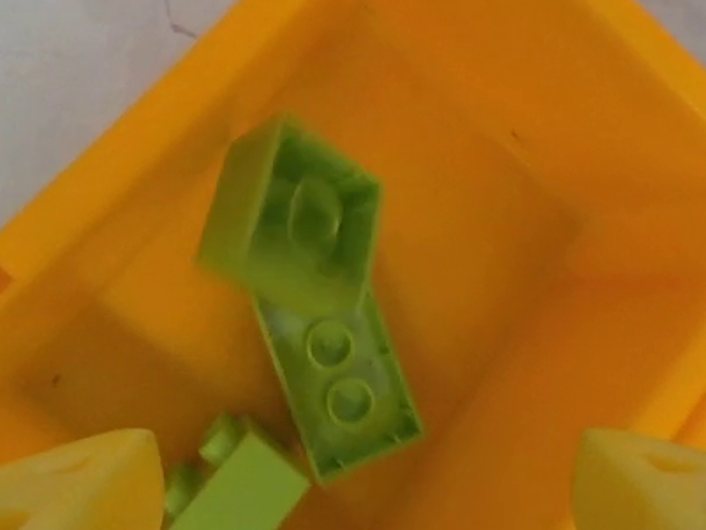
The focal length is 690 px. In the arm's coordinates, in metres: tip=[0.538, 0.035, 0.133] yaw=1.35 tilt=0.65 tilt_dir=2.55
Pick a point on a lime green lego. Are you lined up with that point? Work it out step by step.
Lime green lego: pixel (291, 228)
Going straight down, the gripper lands at: (265, 385)
Offset right in the picture: about 0.000 m
Offset up in the picture: about 0.039 m
Picture right, in the arm's axes = (cos(yaw), sin(yaw)) = (cos(1.35), sin(1.35)) = (0.219, 0.976)
Picture up, in the arm's axes = (-sin(yaw), cos(yaw)) = (-0.976, 0.219)
Move = offset right * picture right + offset up * picture up = 0.000 * (0.219, 0.976) + 0.039 * (-0.976, 0.219) = (-0.038, 0.009) m
Goal = tip + move = (0.538, 0.035) + (-0.038, 0.009) = (0.500, 0.044) m
Distance to move = sqrt((-0.038)^2 + 0.009^2) = 0.039 m
Lined up (within 0.02 m)? 0.039 >= 0.02, so no
